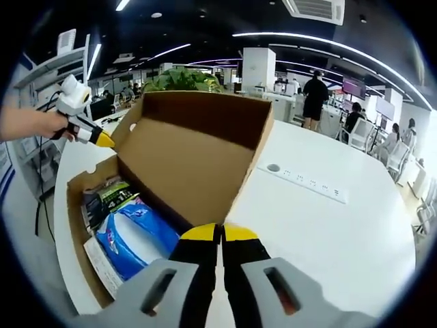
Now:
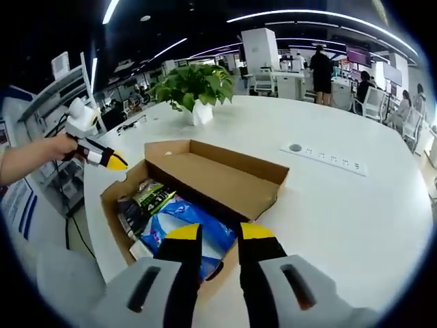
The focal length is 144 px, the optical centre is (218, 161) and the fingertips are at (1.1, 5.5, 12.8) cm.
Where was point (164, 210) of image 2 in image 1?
[122, 210]
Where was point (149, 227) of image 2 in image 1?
[105, 225]
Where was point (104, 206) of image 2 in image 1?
[68, 195]
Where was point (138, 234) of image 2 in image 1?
[94, 231]
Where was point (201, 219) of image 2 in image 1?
[156, 227]
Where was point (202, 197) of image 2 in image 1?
[162, 204]
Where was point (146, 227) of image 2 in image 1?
[102, 225]
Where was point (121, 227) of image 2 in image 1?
[82, 220]
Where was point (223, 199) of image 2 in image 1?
[183, 209]
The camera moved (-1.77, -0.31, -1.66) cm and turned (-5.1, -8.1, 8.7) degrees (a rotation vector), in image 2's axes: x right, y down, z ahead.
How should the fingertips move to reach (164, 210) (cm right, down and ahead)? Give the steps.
In image 1: (122, 210)
Lens distortion: too large to triangulate
Depth by eye: about 19.8 cm
Right of the camera: about -8.2 cm
Down from the camera: about 7.4 cm
Offset = (right, down, depth) - fingertips = (-8.2, 7.4, 19.8) - (1.1, 5.5, 12.8) = (-9.3, 1.9, 7.0) cm
If I closed now, would that point be between the fingertips? no
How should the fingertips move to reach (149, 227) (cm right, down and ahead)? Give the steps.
In image 1: (105, 225)
Lens distortion: too large to triangulate
Depth by eye: about 18.6 cm
Right of the camera: about -10.6 cm
Down from the camera: about 10.1 cm
Offset = (right, down, depth) - fingertips = (-10.6, 10.1, 18.6) - (1.1, 5.5, 12.8) = (-11.7, 4.6, 5.8) cm
If I closed now, would that point be between the fingertips? no
